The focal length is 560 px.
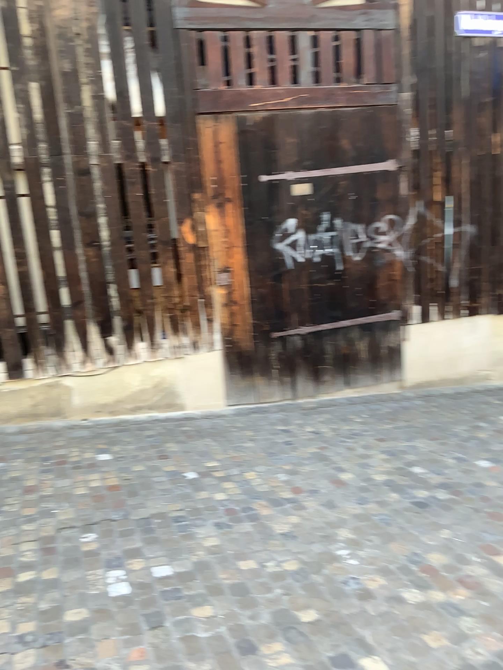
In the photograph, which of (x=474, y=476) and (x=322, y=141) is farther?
(x=322, y=141)

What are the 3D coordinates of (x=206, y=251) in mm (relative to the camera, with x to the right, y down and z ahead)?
(-389, -699, 4766)

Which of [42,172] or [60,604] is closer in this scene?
[60,604]

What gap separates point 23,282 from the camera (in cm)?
440

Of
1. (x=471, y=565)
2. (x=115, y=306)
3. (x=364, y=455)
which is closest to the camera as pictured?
(x=471, y=565)

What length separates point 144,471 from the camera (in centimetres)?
373

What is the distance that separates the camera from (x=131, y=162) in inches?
176

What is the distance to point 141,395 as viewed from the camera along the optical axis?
191 inches

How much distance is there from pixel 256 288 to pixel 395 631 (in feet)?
10.5

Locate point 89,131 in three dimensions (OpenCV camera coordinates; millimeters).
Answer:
(-1269, -1571, 4332)

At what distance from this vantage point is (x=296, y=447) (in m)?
4.21

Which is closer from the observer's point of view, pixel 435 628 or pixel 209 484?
pixel 435 628

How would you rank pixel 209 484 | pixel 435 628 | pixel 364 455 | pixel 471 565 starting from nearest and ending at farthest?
pixel 435 628 < pixel 471 565 < pixel 209 484 < pixel 364 455

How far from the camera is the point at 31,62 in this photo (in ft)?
13.7

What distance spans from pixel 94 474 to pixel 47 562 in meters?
1.01

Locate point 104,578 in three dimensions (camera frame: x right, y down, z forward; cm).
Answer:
(-68, 113, 256)

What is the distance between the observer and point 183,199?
464cm

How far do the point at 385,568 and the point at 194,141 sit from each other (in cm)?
349

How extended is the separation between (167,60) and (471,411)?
3905 millimetres

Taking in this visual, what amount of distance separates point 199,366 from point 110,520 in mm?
2026

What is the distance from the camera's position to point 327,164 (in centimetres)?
493

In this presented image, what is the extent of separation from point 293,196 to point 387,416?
2096 mm

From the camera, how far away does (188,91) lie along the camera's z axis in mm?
4508
